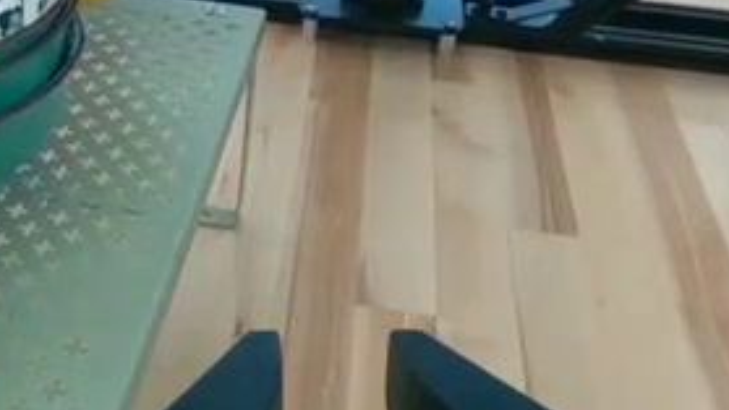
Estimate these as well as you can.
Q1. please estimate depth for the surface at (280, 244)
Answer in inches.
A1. 19.4 inches

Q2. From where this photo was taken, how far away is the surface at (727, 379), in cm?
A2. 46.1 centimetres

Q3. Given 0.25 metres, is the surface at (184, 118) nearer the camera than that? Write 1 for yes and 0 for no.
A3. 0

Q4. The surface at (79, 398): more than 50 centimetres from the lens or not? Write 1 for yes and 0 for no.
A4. 0

